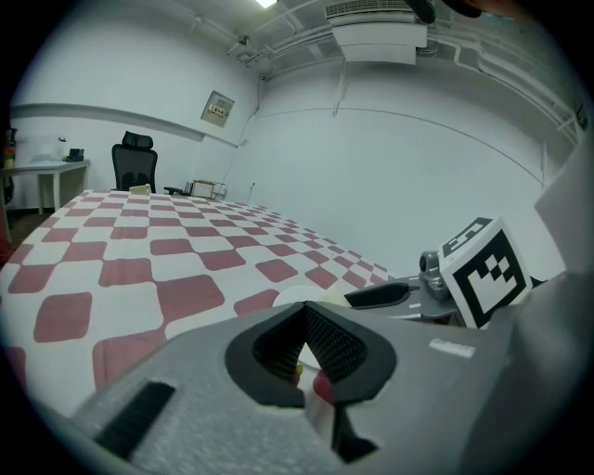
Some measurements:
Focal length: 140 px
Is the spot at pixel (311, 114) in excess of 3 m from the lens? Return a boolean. false
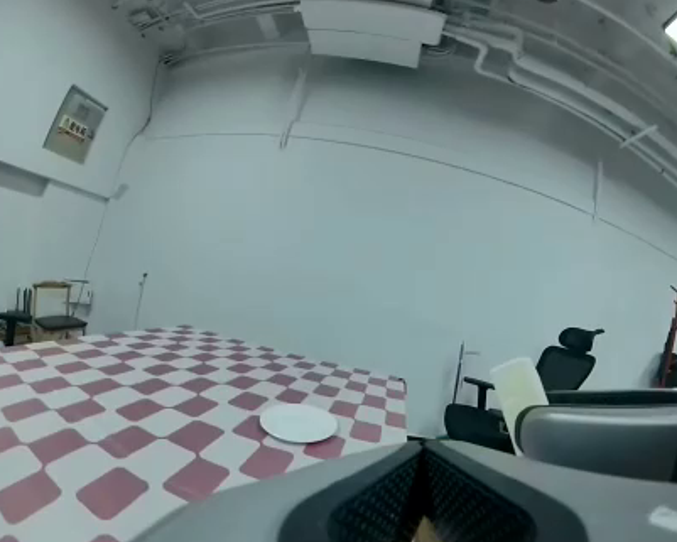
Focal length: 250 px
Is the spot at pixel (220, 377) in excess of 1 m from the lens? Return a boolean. false
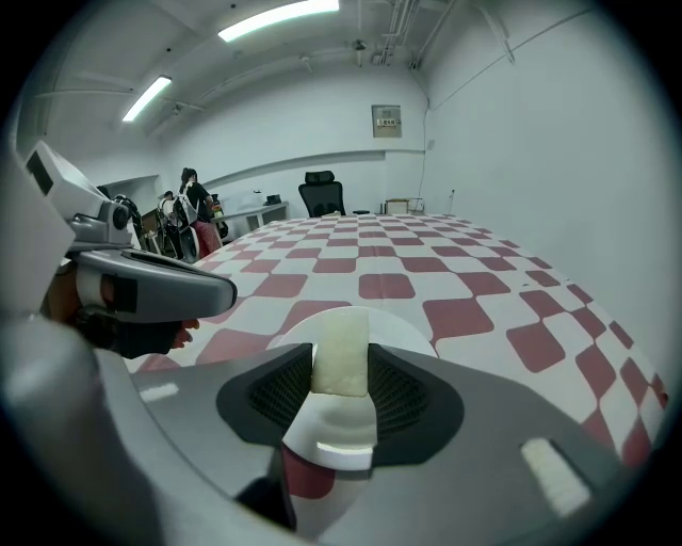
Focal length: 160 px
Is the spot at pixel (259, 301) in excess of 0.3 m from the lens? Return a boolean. false
